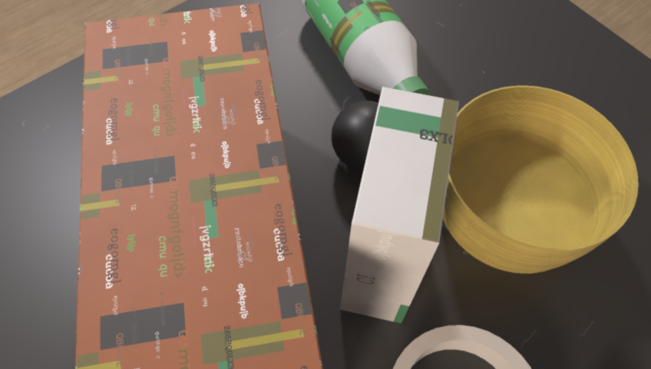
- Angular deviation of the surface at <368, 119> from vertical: 83°
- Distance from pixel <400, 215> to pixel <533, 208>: 192mm
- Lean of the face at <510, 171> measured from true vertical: 90°
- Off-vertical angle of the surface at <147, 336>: 90°
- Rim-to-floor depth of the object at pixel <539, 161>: 54mm
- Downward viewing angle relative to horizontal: 61°
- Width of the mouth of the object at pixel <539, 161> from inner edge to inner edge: 126mm
